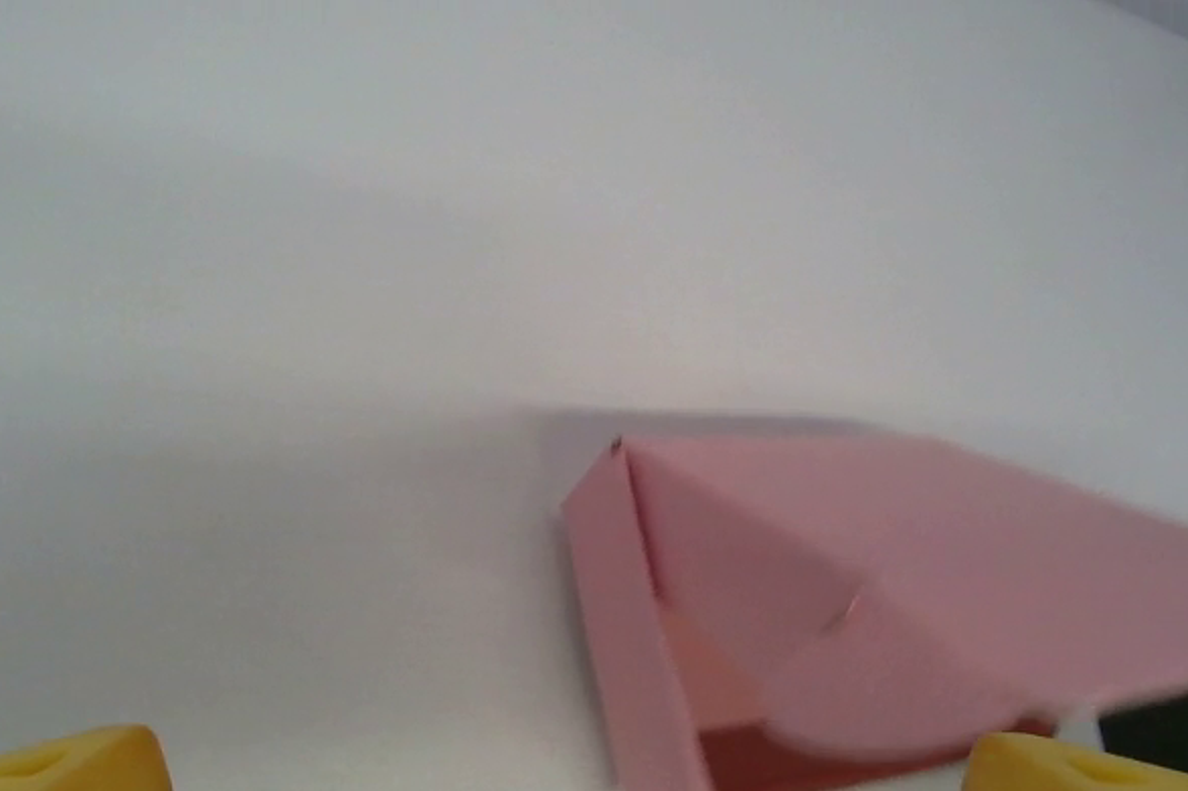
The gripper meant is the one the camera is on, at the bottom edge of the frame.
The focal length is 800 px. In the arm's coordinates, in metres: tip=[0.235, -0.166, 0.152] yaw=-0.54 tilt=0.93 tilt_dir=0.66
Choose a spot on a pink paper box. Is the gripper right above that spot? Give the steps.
Pink paper box: pixel (741, 575)
Spot straight below the gripper: (350, 786)
Offset right in the picture ≈ 0.071 m
Offset up in the picture ≈ 0.046 m
Picture right, in the arm's axes = (cos(yaw), sin(yaw)) = (cos(-0.54), sin(-0.54)) = (0.858, -0.514)
Picture up, in the arm's axes = (-sin(yaw), cos(yaw)) = (0.514, 0.858)
Move = offset right · picture right + offset up · picture up = 0.071 · (0.858, -0.514) + 0.046 · (0.514, 0.858) = (0.085, 0.003) m
Target = tip + move = (0.235, -0.166) + (0.085, 0.003) = (0.320, -0.163) m
Distance to move = √(0.085² + 0.003²) = 0.085 m
Lined up (within 0.02 m)? 0.085 ≥ 0.02, so no
